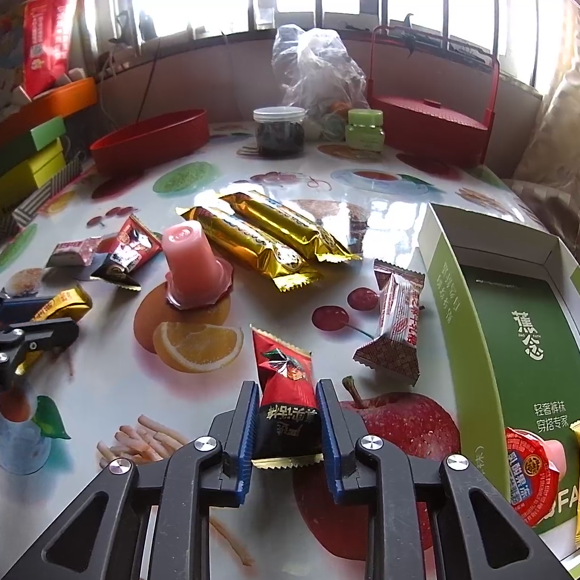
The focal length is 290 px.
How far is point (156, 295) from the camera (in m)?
0.18
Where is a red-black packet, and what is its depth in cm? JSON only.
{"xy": [289, 422], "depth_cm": 9.9}
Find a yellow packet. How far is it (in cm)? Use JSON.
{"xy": [73, 303], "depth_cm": 15.8}
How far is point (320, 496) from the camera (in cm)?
10.2
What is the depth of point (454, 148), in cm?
32.1
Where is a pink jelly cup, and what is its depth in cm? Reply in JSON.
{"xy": [199, 278], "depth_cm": 16.1}
